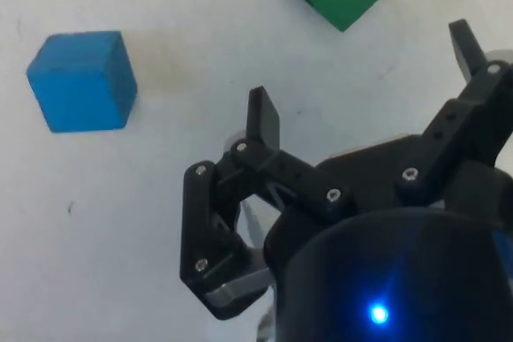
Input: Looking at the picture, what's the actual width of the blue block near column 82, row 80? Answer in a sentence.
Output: My estimate is 71 millimeters.
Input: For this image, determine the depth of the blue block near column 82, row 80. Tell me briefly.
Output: Somewhere near 342 millimeters.
